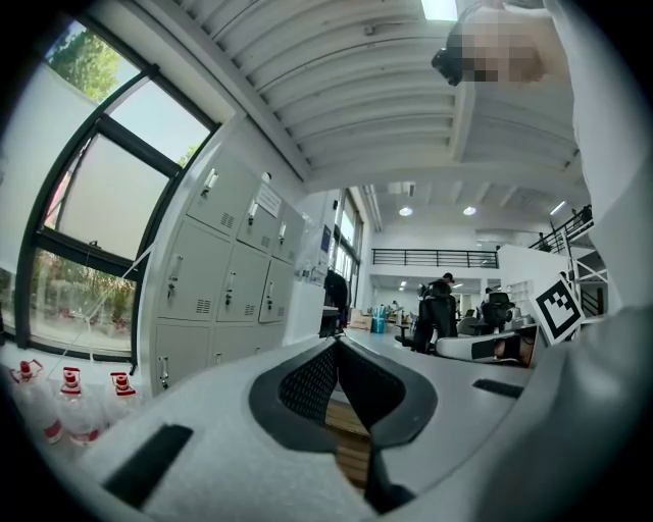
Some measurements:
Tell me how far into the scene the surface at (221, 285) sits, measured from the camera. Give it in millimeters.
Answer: The surface at (221, 285) sits about 702 mm away.
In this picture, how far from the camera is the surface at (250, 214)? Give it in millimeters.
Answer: 849 mm, roughly.
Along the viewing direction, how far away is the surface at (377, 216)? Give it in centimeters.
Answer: Around 636.4 cm.
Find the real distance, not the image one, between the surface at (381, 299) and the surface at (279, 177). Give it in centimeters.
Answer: About 622.9 cm, straight-line.
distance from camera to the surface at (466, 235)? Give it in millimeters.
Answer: Close to 5509 mm.
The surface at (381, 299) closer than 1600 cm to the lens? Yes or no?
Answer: Yes
